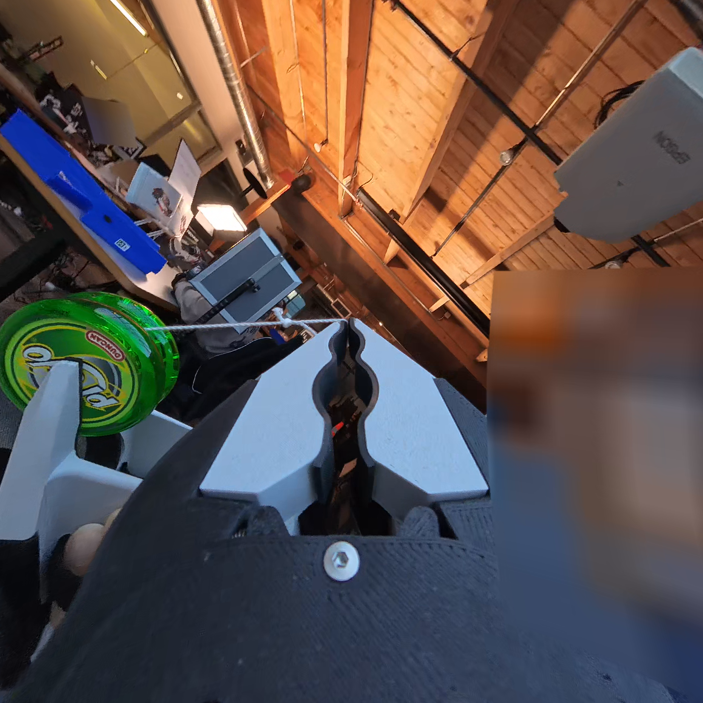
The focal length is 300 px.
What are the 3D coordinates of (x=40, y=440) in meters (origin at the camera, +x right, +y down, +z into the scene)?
(-0.109, 0.031, 0.107)

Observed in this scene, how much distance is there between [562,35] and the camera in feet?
6.180

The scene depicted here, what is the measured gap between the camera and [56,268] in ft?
5.257

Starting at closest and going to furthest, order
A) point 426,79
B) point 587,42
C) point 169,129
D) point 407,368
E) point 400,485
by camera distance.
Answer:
1. point 400,485
2. point 407,368
3. point 587,42
4. point 426,79
5. point 169,129

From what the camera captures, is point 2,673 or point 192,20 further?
point 192,20

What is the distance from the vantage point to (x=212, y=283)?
103.5cm

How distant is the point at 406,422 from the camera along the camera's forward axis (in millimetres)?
81

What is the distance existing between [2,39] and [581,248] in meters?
6.032

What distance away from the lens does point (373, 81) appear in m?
3.263

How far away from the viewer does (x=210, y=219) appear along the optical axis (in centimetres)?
207.5

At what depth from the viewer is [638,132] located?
49.71 inches

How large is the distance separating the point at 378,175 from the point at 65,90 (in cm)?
341.5

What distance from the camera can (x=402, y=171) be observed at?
391.5 cm

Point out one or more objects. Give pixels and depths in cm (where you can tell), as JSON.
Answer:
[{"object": "white string", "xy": [243, 325]}, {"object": "wooden beam ceiling", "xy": [420, 105], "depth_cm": 302.6}, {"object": "grey projector", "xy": [635, 151], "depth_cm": 131.2}, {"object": "translucent green yoyo", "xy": [86, 362], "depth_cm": 11.3}]

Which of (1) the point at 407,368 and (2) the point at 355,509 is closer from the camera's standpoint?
(1) the point at 407,368

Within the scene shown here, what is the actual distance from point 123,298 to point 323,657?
0.450 feet

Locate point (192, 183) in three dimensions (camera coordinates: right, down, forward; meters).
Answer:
(-0.937, -0.997, 1.788)

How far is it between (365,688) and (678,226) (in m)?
3.193
